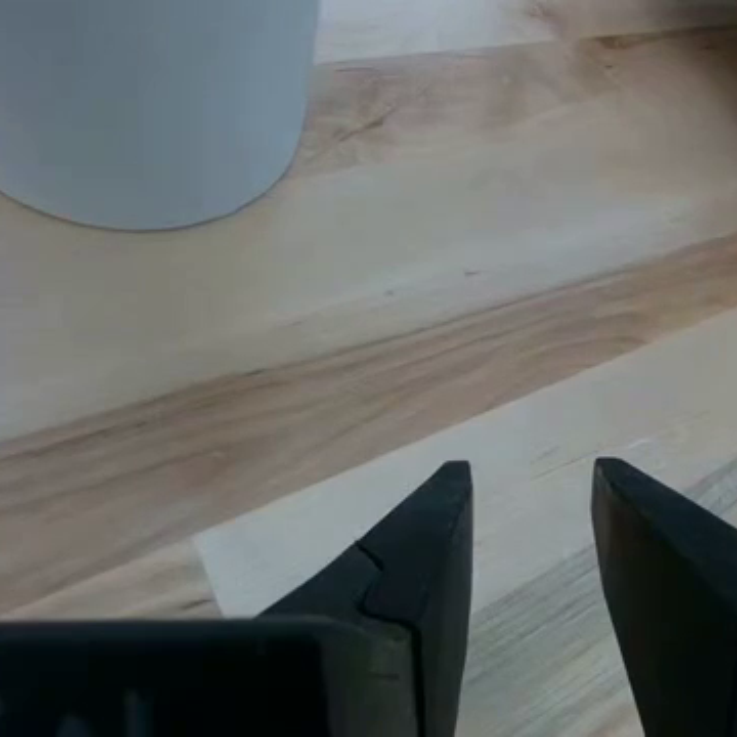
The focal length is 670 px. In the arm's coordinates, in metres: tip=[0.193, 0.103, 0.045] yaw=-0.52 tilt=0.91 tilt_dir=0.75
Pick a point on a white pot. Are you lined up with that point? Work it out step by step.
White pot: at (121, 103)
Spot straight below the gripper: (434, 561)
Error right in the image ≈ -0.080 m
Error up in the image ≈ 0.073 m
Image right, in the arm's axes = (cos(yaw), sin(yaw)) = (cos(-0.52), sin(-0.52)) = (0.868, -0.497)
Image up, in the arm's axes = (-sin(yaw), cos(yaw)) = (0.497, 0.868)
Move = error right × image right + error up × image up = -0.080 × (0.868, -0.497) + 0.073 × (0.497, 0.868) = (-0.033, 0.103) m
New position = tip + move = (0.193, 0.103) + (-0.033, 0.103) = (0.160, 0.206) m
Length of the move = √((-0.033)² + 0.103²) = 0.108 m
Lined up (within 0.02 m)? 0.108 ≥ 0.02, so no
